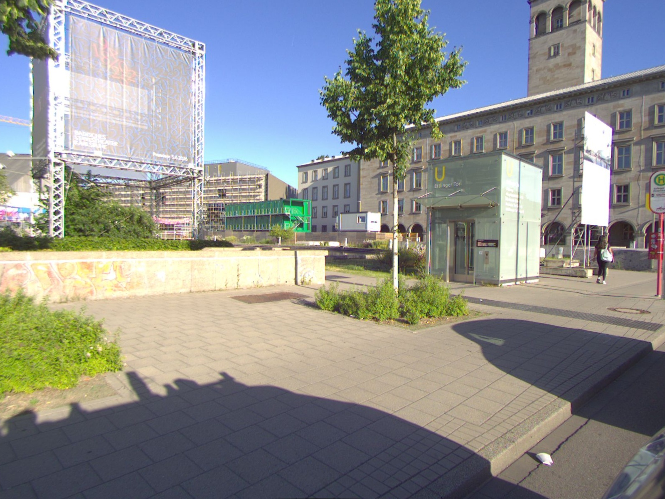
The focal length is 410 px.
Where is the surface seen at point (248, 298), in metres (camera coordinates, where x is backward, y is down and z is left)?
(-8.68, 1.00, 1.77)

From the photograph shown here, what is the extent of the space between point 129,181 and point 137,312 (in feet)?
47.7

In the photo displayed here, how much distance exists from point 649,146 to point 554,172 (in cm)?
986

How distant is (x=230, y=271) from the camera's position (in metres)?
10.0

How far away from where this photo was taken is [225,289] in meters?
9.79

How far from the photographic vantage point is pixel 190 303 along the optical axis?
25.8 ft

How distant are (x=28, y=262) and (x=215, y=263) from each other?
3.66m

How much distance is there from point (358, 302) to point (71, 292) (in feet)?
17.9

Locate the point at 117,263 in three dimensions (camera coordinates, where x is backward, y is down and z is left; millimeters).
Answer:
(-8303, 264, 4384)

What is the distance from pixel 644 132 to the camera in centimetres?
4710

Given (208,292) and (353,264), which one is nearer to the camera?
(208,292)

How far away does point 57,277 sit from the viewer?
757cm

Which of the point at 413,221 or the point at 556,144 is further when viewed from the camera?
the point at 413,221

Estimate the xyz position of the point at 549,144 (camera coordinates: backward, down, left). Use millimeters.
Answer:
(-54361, -13213, -28240)

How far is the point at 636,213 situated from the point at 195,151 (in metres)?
50.8

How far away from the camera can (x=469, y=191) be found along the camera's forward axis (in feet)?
46.5

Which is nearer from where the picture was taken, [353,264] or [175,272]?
[175,272]

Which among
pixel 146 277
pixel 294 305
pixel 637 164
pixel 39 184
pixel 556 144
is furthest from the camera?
pixel 556 144

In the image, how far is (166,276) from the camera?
8993 mm

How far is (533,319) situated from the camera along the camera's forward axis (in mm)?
7668

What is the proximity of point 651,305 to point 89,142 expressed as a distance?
16.6m

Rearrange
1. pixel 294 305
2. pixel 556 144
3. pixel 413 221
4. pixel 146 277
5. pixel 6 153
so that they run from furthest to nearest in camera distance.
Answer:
1. pixel 413 221
2. pixel 556 144
3. pixel 6 153
4. pixel 146 277
5. pixel 294 305

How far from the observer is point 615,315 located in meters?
8.20
